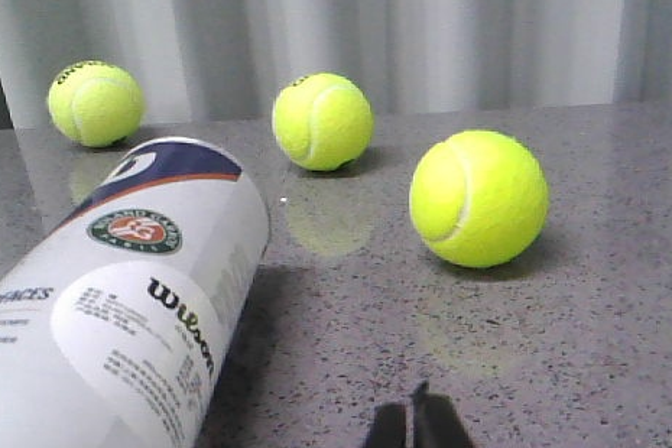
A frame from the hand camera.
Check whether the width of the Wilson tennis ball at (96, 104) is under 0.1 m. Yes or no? yes
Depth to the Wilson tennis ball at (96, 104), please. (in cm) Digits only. 53.7
